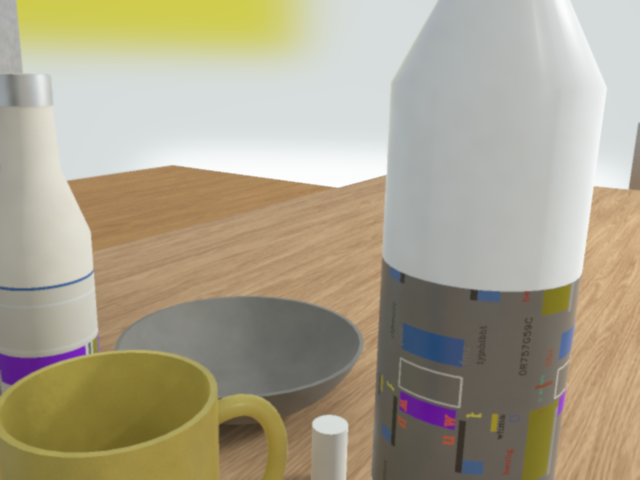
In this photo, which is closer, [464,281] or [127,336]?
[464,281]

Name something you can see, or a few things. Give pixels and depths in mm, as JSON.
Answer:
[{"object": "cylinder", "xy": [329, 448], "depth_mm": 363}]

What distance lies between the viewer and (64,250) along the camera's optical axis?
14.34 inches

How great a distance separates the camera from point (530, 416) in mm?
268

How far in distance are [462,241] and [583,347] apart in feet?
1.273

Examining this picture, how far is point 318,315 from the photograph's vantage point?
1.742ft

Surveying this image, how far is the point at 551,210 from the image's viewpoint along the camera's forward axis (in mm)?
244

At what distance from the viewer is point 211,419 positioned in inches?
10.39

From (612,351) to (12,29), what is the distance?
493.6 cm

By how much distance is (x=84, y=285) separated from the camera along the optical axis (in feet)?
1.251

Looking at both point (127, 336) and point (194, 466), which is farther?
point (127, 336)

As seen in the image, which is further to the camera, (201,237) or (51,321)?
(201,237)

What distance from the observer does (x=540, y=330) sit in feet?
0.845

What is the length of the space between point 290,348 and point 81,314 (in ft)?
0.635

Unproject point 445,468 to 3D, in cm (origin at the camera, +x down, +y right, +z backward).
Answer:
(9.8, 5.4, -27.4)

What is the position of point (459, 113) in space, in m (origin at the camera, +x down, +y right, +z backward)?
(-0.047, 0.052, -0.238)

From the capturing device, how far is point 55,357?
37.4 centimetres

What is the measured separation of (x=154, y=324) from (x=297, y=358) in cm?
11.7
